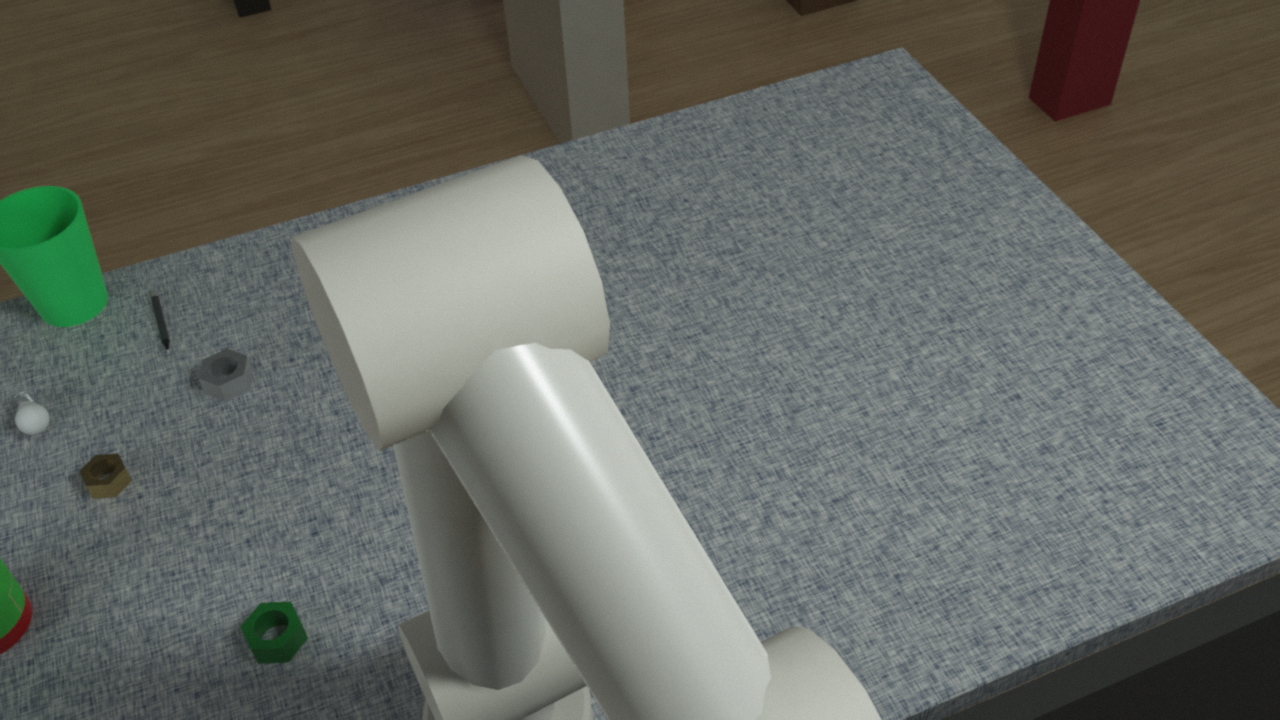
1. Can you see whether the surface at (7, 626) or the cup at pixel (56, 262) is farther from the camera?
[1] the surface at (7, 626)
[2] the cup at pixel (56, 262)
2
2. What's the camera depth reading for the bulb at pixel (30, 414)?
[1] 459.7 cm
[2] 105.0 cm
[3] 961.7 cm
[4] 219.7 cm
2
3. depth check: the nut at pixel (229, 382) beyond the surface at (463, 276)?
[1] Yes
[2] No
1
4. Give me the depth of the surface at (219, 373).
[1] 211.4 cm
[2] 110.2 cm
2
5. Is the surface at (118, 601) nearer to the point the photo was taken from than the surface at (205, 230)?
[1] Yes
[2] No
1
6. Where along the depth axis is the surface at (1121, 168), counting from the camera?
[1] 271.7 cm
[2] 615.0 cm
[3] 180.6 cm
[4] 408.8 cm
1
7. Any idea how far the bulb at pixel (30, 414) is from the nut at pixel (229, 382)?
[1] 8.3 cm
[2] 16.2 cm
2
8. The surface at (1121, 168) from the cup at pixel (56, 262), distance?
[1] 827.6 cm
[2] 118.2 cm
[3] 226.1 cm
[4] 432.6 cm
3
